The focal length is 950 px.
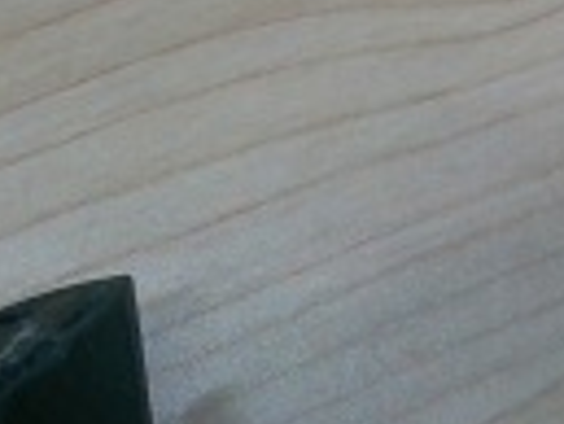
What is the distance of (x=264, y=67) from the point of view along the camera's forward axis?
0.12m

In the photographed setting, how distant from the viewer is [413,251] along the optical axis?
0.11 meters

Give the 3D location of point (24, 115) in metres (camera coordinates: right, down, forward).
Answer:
(-0.030, -0.011, 0.128)

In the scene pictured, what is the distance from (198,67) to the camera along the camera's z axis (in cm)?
12.6

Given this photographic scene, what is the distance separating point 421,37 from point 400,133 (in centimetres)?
1.4

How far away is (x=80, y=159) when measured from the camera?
0.404 ft

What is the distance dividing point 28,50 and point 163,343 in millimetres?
46

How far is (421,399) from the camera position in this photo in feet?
0.32

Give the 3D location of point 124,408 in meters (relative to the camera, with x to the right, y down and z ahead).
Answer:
(-0.012, 0.016, 0.083)

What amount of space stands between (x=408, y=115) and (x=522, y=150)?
1.5cm

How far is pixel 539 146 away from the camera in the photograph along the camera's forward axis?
0.11m

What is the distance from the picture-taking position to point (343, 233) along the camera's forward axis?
0.11 metres

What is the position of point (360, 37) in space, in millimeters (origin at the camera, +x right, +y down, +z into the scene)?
(10, -22, 123)

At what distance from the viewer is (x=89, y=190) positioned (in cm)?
12.1

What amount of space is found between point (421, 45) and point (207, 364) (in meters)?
0.05

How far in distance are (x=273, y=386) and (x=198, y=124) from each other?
0.04 meters

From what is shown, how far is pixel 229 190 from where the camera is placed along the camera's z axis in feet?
0.38
